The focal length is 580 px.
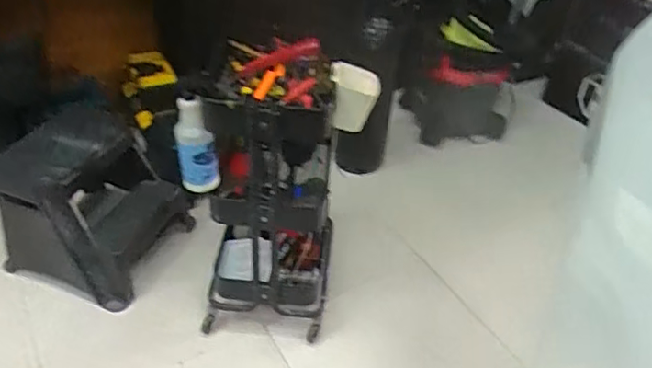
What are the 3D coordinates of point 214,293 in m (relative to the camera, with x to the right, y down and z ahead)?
(-0.331, 0.323, 1.734)

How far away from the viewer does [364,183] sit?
2428 mm

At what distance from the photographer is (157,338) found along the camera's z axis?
1846mm

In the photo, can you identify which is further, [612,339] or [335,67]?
[612,339]

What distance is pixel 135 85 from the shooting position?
8.430 feet

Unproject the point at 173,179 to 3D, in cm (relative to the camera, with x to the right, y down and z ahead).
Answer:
(-55.5, -1.5, 212.2)

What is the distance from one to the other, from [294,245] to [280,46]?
593 millimetres

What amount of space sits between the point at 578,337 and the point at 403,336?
19.93 inches

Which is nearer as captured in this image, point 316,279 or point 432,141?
point 316,279

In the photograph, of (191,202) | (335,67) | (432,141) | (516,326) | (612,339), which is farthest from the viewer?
(432,141)

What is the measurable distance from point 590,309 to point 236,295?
1.034 meters

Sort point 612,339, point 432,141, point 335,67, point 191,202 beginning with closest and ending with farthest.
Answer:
point 335,67, point 612,339, point 191,202, point 432,141

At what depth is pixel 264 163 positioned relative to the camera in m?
1.814

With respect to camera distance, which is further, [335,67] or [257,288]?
[257,288]

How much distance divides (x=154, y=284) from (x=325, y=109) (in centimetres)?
113.6

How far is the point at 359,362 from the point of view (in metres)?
1.722

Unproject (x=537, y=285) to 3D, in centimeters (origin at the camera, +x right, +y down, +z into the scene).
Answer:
(66.0, 31.7, 182.5)

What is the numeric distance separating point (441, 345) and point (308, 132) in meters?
0.843

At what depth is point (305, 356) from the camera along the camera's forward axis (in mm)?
1721

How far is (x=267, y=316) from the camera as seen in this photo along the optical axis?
1795mm

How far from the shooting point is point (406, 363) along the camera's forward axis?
173.7 cm

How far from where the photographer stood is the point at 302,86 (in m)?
1.442

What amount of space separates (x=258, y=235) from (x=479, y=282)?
30.31 inches
